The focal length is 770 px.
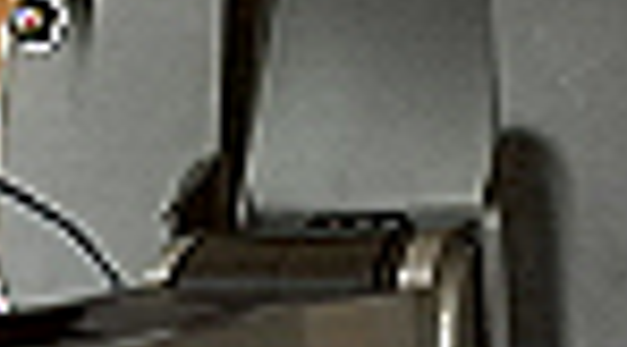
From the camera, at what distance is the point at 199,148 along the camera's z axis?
52.0 cm

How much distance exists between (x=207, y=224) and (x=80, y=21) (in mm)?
202

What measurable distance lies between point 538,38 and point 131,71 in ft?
0.960

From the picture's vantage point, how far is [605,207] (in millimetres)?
392

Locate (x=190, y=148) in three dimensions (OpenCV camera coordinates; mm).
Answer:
(-84, -18, 523)

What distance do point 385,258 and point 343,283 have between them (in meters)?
0.023

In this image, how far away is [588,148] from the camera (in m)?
0.400

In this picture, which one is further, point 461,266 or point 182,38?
point 182,38

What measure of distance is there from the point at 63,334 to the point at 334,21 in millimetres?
317

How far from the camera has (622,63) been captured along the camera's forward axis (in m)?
0.401

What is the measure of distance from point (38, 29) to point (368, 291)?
384 millimetres

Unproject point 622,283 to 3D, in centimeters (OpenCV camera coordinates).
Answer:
(15.4, 5.5, 38.3)

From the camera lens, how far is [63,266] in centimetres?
56.2

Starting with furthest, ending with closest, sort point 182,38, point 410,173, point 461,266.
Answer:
point 182,38 > point 410,173 > point 461,266

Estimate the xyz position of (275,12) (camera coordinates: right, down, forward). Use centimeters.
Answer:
(-2.8, -11.8, 55.7)

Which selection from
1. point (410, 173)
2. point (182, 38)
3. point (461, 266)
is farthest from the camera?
point (182, 38)

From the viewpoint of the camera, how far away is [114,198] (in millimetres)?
548

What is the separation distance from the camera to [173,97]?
53.8 centimetres

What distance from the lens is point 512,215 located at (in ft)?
1.272

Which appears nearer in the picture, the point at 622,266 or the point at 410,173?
the point at 622,266

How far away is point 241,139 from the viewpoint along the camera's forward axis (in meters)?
0.529

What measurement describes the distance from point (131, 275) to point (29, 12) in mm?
226
